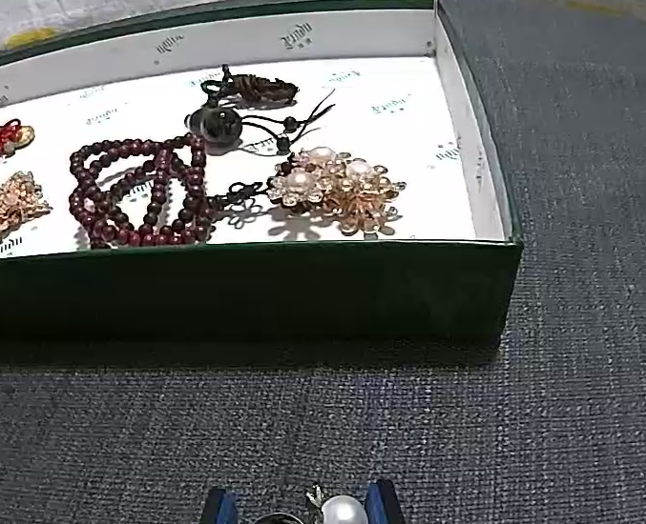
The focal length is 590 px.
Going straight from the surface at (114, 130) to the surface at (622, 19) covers 42.1 cm.
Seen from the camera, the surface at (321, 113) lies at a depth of 26.1 cm.
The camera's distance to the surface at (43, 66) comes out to 32.2 cm.
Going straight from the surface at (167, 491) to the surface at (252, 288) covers 5.5 cm.
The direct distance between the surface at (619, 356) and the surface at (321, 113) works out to 16.7 cm.
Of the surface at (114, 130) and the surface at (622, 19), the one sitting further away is the surface at (622, 19).
